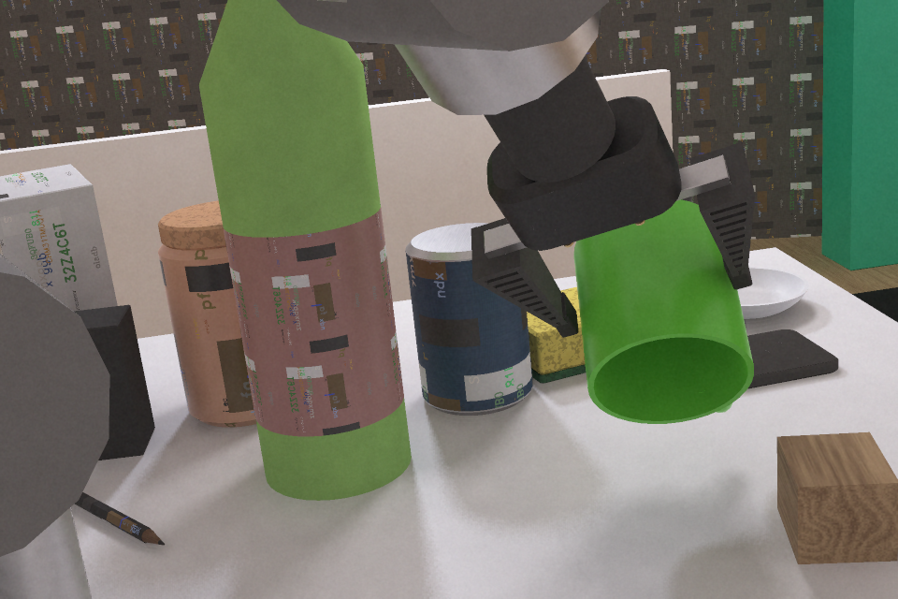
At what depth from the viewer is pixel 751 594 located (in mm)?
508

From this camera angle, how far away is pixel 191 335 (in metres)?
0.720

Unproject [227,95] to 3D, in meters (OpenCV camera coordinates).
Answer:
(-0.112, -0.103, 0.566)

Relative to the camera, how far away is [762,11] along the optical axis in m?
3.418

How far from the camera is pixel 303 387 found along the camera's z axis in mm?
611

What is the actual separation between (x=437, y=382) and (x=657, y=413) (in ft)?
0.570

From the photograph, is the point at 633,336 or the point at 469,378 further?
the point at 469,378

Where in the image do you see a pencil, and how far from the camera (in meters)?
(118, 519), 0.620 meters

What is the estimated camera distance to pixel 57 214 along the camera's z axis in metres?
0.746

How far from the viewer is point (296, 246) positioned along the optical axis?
585 millimetres

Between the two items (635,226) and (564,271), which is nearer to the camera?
(635,226)

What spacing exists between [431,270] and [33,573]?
13.77 inches

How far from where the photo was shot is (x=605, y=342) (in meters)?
0.544

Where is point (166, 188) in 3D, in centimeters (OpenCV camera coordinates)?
(-30.1, -11.8, 119.6)

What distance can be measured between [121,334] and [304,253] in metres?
0.171

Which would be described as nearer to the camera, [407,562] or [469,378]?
[407,562]

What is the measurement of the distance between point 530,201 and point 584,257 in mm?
112

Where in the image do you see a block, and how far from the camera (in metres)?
(837, 499), 0.514 metres

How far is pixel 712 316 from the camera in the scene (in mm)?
535
